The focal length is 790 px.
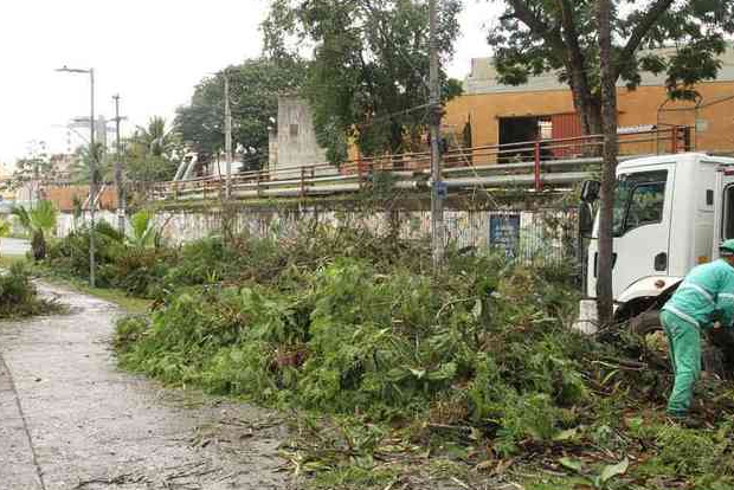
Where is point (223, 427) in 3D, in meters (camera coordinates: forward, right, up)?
(7.31, -1.34, -1.71)

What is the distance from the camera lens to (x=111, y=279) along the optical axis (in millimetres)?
23382

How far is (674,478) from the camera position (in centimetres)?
563

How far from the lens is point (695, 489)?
5.42 meters

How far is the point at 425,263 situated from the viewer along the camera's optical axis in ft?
36.1

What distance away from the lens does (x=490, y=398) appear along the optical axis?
6.84 m

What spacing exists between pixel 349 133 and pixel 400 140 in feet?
6.33

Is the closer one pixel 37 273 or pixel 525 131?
pixel 37 273

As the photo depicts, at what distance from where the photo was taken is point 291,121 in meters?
46.4

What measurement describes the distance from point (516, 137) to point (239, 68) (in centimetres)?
3324

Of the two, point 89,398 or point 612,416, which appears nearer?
point 612,416

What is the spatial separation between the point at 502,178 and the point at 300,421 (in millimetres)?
15291

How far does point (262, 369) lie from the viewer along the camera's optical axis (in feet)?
28.2

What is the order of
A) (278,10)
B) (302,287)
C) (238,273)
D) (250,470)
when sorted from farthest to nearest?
(278,10) → (238,273) → (302,287) → (250,470)

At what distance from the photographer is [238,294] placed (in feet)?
35.2

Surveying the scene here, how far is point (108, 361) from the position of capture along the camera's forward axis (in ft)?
37.2

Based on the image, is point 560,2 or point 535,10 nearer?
point 560,2

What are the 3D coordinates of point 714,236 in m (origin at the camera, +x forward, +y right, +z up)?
(8.70, 3.78, 0.09)

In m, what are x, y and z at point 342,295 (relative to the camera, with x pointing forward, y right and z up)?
(8.76, -0.27, -0.56)

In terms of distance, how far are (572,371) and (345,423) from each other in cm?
215

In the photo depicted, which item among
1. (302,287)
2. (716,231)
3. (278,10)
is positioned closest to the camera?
(716,231)

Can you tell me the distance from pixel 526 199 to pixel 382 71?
29.6 feet

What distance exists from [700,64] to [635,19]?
8.82 ft
